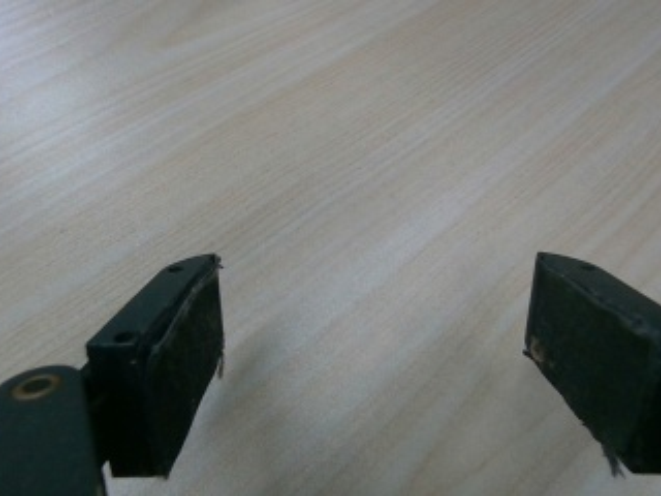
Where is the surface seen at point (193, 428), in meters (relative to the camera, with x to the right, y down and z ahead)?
(-0.033, 0.043, 0.107)

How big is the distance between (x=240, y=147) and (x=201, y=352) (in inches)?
3.46

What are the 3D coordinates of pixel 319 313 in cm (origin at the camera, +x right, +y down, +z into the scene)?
(-0.3, 1.8, 12.2)

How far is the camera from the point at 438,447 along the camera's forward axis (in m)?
0.105

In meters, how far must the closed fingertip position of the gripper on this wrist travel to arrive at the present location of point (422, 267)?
0.021

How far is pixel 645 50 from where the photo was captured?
0.177 m

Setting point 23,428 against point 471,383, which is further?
point 471,383

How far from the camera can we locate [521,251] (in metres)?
0.131

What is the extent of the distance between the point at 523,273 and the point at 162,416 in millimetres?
102

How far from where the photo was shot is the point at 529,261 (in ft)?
0.425

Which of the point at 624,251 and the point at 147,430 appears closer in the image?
the point at 147,430

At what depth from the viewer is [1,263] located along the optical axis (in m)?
0.131

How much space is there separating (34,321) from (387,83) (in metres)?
0.138

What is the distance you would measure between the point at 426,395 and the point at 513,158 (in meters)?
0.086

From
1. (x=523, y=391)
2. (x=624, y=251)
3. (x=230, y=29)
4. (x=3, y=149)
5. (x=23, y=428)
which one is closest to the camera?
(x=23, y=428)

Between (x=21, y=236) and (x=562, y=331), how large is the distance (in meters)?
0.147

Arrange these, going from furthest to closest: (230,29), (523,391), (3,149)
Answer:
1. (230,29)
2. (3,149)
3. (523,391)

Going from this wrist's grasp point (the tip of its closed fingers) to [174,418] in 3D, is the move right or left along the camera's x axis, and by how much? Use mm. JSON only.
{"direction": "left", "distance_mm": 37}

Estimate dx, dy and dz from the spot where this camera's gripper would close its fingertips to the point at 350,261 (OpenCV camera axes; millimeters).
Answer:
(-7, -4, 17)

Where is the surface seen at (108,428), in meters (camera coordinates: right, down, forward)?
(-0.032, 0.026, 0.065)

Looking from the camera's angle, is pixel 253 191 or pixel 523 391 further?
pixel 253 191

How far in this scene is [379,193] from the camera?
0.466 feet

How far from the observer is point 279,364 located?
11.5 centimetres

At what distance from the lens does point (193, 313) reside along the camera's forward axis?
79mm

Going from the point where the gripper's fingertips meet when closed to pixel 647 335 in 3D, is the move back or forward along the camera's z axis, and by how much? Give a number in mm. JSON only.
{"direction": "back", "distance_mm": 49}

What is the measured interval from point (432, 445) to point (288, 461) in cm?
3.4

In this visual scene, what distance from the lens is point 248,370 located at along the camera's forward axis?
0.375 ft
